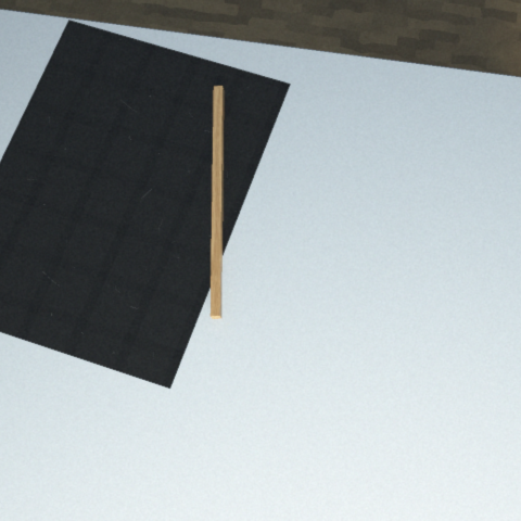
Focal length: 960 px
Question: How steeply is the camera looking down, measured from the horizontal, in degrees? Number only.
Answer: 71

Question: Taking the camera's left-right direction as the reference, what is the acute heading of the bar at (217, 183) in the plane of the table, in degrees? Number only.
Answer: 90

